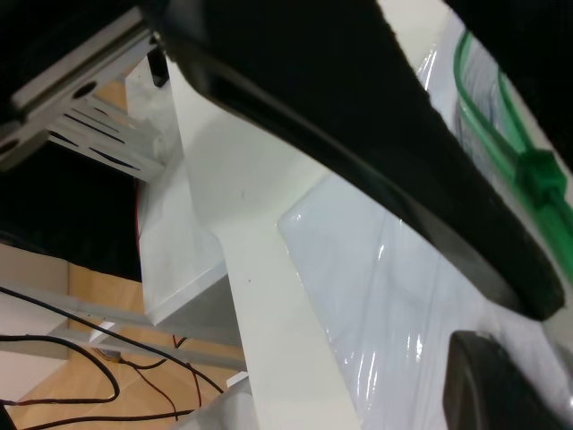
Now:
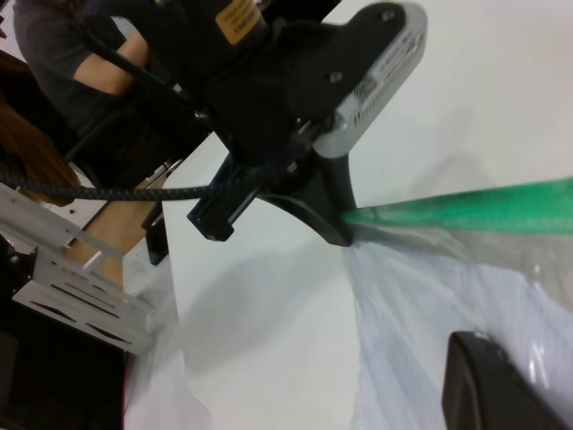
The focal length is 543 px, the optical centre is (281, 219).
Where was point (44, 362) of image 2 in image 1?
[50, 187]
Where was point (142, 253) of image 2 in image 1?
[145, 74]
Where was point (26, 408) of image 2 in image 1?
[37, 232]
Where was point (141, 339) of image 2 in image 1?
[150, 166]
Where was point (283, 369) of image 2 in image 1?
[301, 199]
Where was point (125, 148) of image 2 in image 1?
out of view
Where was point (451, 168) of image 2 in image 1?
out of view
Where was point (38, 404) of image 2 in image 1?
[48, 228]
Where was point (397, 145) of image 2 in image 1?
out of view
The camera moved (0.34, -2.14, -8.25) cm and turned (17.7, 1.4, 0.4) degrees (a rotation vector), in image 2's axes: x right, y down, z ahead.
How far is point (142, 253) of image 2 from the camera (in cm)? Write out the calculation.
In image 1: (145, 74)
Lens distortion: small
Without the rotation = (145, 74) rotated by (-17.7, -1.4, -0.4) degrees = (135, 246)
Shift in x = 135 - 142 = -7 px, too small to triangulate
Estimated depth ≈ 149.4 cm
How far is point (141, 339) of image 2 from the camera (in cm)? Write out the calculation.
In image 1: (150, 166)
Lens distortion: small
Without the rotation = (150, 166) rotated by (-17.7, -1.4, -0.4) degrees = (133, 337)
Shift in x = 133 - 141 = -8 px, too small to triangulate
Estimated depth ≈ 122.0 cm
